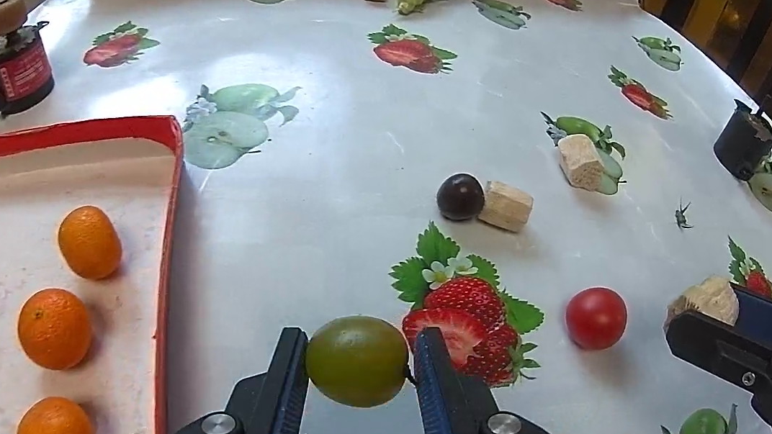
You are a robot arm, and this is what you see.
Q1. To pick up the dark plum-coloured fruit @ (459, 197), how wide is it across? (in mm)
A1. 26

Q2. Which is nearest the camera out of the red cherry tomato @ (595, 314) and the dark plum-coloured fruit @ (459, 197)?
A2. red cherry tomato

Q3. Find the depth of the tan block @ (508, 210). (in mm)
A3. 234

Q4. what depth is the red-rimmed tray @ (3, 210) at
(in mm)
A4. 211

